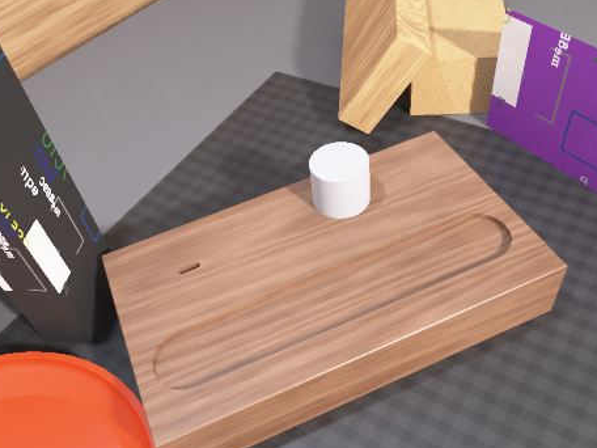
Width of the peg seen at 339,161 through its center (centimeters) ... 3
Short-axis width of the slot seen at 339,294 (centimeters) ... 3
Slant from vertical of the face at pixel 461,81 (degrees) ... 0
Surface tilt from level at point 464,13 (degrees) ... 0
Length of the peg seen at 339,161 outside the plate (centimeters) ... 3
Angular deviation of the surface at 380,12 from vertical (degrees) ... 34
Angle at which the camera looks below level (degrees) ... 46
